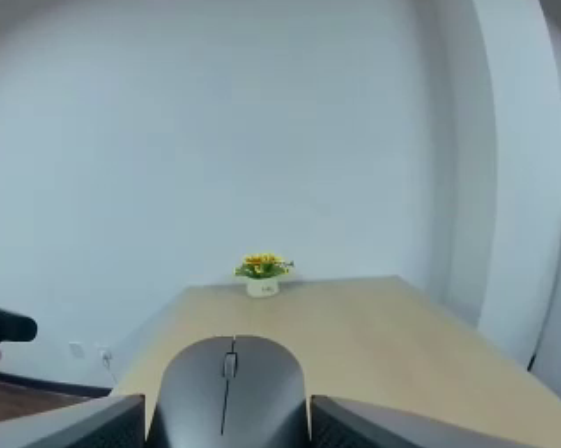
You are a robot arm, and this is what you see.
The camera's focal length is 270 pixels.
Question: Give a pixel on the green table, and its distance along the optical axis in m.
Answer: I can't spot any green table.

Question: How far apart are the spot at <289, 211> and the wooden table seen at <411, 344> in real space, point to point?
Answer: Approximately 0.720 metres

